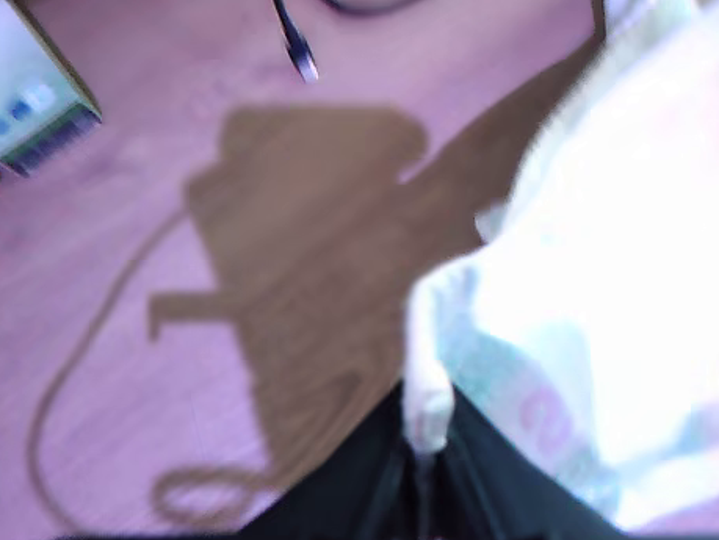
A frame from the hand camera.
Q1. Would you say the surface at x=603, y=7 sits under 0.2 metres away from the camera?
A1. No

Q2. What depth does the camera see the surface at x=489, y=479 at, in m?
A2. Depth: 0.092 metres.

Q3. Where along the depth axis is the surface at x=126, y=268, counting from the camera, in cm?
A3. Depth: 35.5 centimetres.

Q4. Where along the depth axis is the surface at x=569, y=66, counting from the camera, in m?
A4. It's 0.347 metres away.

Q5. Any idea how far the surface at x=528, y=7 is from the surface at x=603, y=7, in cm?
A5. They're about 3.8 centimetres apart.

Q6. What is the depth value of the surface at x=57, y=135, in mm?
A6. It's 363 millimetres away.

